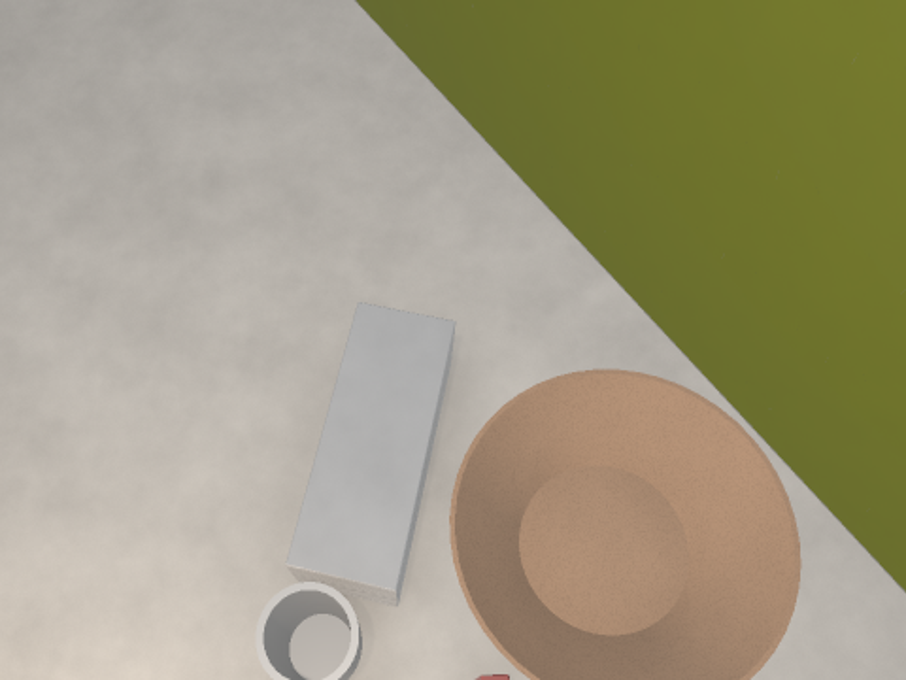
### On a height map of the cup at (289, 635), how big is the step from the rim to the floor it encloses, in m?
0.095m

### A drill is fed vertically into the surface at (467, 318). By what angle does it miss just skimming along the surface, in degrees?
90°

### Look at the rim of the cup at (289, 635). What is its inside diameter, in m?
0.054m

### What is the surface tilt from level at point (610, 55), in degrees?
90°

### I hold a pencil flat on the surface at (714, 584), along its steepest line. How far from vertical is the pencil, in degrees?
40°

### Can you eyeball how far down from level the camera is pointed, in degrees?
65°

